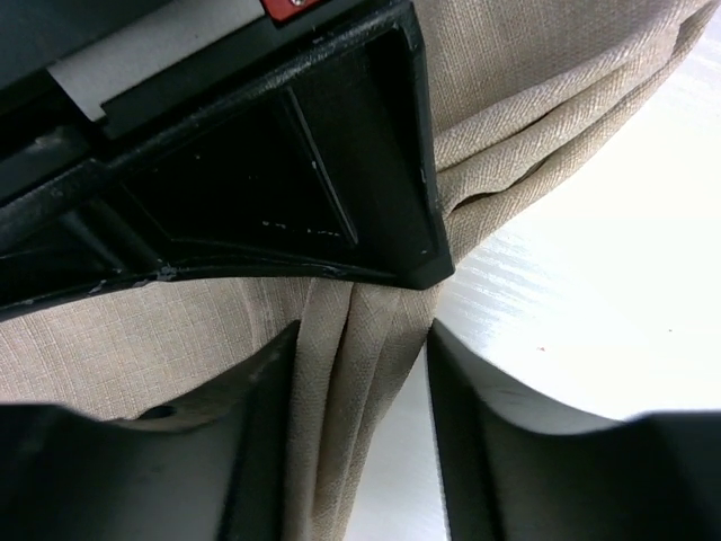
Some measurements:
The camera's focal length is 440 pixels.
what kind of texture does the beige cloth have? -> a fine woven texture
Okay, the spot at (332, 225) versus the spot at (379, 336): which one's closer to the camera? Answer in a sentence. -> Comparing the spot at (332, 225) with the spot at (379, 336), the nearer to the camera is the spot at (332, 225).
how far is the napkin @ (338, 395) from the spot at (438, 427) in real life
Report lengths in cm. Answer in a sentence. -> The vector from the spot at (438, 427) to the napkin @ (338, 395) has a length of 3.2 cm.
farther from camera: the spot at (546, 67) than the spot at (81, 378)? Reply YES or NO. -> NO
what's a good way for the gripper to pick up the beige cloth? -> pinch it by a fold
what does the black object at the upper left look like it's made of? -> it looks like it's made of hard plastic.
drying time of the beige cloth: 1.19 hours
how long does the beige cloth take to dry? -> 1.19 hours
